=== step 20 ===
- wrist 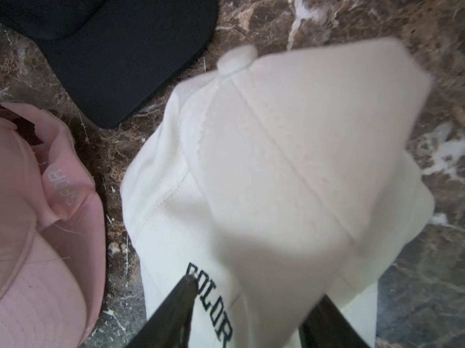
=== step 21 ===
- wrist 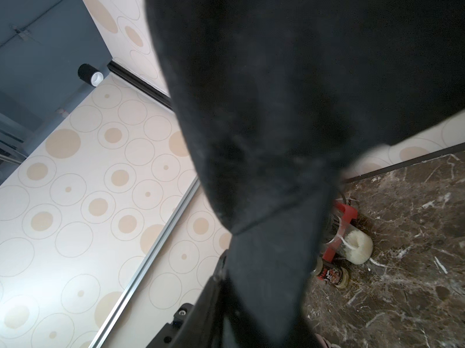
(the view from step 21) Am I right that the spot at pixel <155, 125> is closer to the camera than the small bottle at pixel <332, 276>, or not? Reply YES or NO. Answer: NO.
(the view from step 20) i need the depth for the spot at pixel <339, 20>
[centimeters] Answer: Roughly 12 centimetres.
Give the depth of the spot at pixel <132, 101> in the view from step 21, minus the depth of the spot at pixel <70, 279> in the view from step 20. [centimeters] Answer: 63 centimetres.
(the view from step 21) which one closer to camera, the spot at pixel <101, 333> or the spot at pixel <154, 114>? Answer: The spot at pixel <101, 333>.
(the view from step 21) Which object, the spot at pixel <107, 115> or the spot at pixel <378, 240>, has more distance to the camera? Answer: The spot at pixel <107, 115>.
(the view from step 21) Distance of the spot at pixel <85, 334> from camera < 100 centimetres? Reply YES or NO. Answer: YES.
